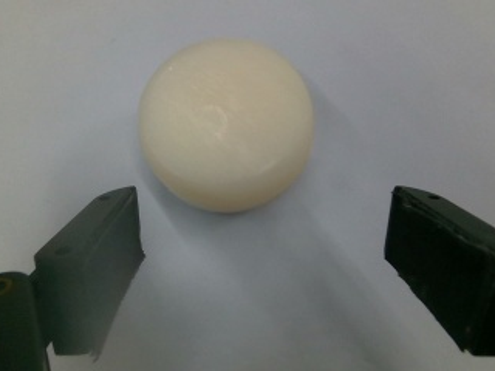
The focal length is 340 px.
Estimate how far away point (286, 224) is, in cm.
14.4
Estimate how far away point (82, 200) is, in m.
0.152
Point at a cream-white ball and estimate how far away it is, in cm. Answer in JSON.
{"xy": [228, 122], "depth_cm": 11.9}
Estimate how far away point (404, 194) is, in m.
0.090
